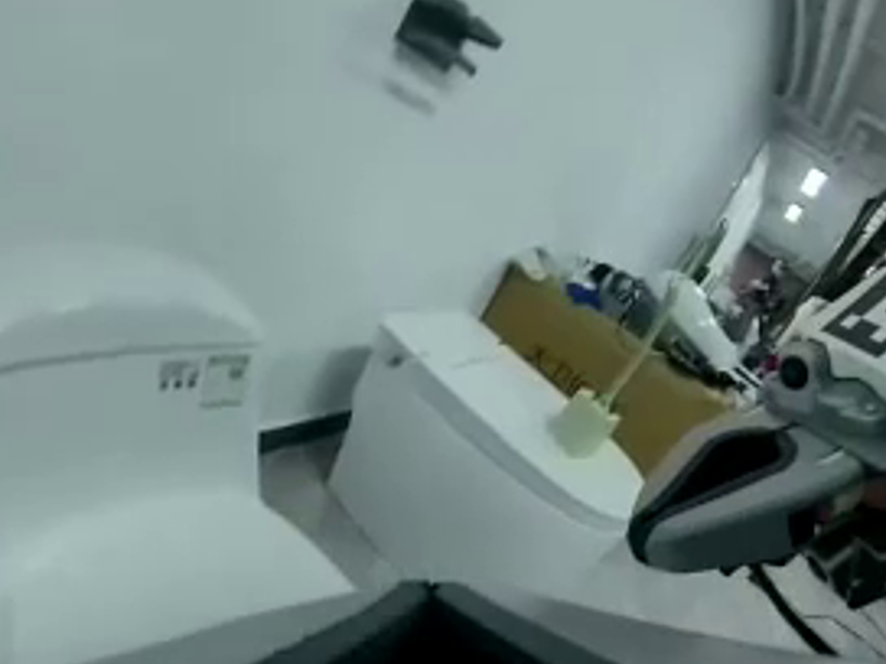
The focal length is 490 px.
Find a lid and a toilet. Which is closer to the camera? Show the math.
Lid: at (34, 304), depth ~ 36.7 cm
Toilet: at (454, 480), depth ~ 100.8 cm
Depths: 36.7 < 100.8
Answer: lid
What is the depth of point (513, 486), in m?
0.93
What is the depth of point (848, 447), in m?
0.18
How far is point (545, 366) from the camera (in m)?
1.61
